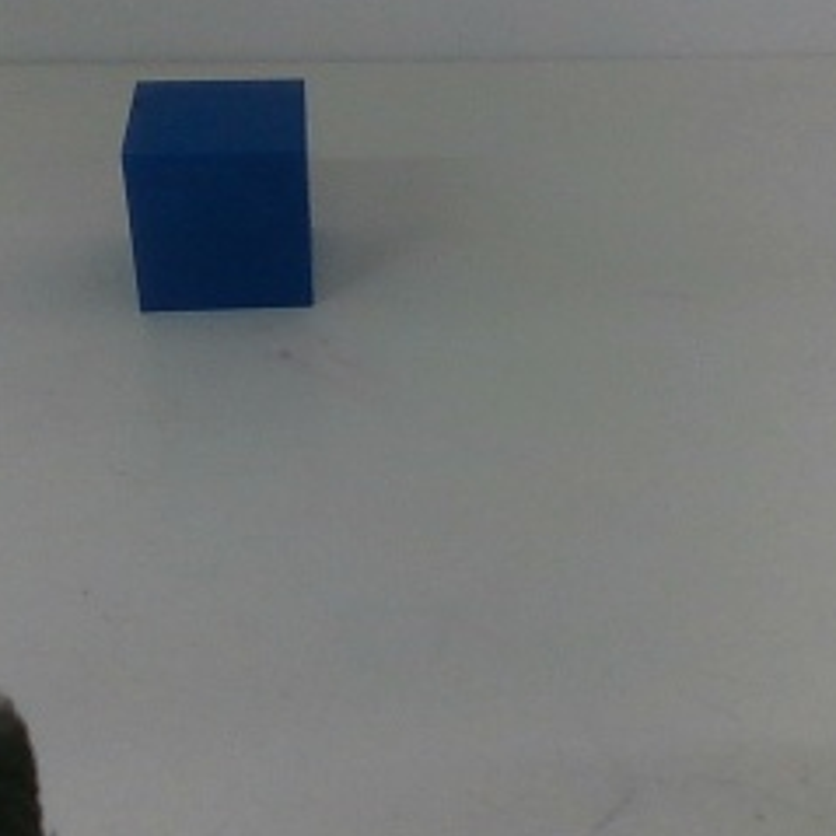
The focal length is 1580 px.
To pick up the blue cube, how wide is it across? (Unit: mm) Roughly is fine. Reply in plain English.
About 51 mm.

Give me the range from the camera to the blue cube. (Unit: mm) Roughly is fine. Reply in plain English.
It's 449 mm away.

